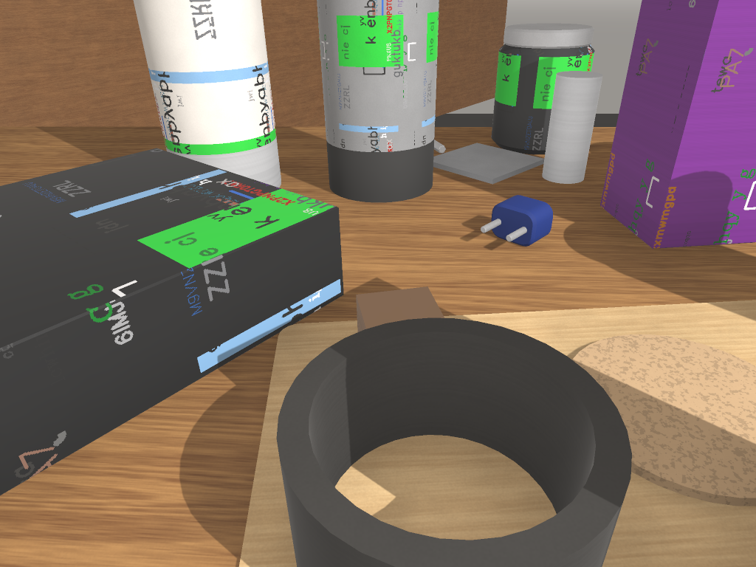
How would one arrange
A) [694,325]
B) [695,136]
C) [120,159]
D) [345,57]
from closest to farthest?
1. [694,325]
2. [695,136]
3. [120,159]
4. [345,57]

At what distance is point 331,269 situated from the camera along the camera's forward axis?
27.9cm

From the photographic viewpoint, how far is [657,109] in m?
0.322

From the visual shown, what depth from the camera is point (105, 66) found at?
233.1 cm

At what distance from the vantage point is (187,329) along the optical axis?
221 mm

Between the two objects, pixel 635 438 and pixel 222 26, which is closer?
pixel 635 438

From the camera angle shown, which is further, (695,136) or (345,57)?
(345,57)

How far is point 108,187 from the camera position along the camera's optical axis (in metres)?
0.299

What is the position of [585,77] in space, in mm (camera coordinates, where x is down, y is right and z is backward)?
(-156, 157, -402)

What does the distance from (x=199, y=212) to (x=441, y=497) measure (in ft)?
0.580

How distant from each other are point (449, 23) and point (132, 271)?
4.428 metres

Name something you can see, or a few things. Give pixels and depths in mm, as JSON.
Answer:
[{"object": "plug", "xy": [520, 220], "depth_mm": 336}, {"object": "tile", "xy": [486, 162], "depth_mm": 483}]

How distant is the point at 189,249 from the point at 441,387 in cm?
12.2

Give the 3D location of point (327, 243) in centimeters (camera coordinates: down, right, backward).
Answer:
(-2.1, -2.6, -27.0)

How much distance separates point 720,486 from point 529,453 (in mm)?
62

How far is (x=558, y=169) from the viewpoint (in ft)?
1.445

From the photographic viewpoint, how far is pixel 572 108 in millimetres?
414

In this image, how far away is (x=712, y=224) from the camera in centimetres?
33.1
